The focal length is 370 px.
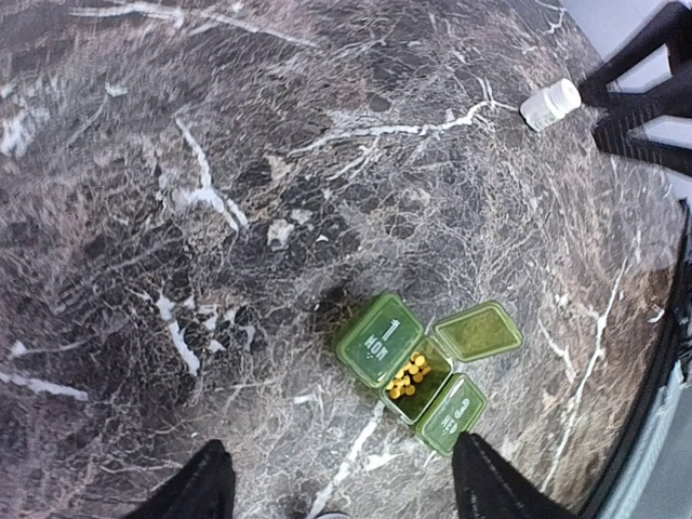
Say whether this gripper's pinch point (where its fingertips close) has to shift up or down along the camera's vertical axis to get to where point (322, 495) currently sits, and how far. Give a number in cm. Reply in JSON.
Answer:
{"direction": "down", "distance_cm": 6.6}

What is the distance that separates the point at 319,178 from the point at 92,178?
0.120m

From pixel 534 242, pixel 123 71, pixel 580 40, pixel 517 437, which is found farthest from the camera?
pixel 580 40

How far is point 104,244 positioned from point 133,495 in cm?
11.9

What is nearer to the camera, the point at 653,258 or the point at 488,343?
the point at 488,343

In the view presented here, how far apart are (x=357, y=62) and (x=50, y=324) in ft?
0.780

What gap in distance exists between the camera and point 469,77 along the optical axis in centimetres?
26.8

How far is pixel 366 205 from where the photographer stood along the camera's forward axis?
0.205 meters

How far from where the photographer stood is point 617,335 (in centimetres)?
28.3

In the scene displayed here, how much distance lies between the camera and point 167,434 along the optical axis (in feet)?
0.474

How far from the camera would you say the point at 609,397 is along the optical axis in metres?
0.264

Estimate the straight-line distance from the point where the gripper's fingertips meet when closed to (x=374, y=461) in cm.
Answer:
10.1

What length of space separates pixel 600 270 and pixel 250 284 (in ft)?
1.017

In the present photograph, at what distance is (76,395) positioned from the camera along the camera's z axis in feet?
0.434

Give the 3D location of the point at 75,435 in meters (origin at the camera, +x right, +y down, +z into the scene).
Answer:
(-0.120, 0.080, 0.128)

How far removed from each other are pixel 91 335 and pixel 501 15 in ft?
1.516

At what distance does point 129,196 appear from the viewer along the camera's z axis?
0.159 m

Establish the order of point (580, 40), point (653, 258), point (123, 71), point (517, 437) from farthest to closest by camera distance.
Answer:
point (580, 40), point (653, 258), point (517, 437), point (123, 71)

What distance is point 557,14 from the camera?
1.315 feet

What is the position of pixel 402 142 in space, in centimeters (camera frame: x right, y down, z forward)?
(4.2, -7.5, 22.5)

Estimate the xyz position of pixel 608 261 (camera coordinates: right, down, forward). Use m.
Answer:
(0.265, 0.000, 0.296)

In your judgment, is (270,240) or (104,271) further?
(270,240)

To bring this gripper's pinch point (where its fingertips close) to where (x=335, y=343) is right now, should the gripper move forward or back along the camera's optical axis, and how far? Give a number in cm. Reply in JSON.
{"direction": "forward", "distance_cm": 7.3}

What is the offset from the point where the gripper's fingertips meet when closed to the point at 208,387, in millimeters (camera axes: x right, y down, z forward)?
(-61, 4, 64)

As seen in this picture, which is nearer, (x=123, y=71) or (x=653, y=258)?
(x=123, y=71)

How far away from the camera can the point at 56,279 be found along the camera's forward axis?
13.9 cm

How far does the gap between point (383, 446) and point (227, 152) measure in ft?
0.574
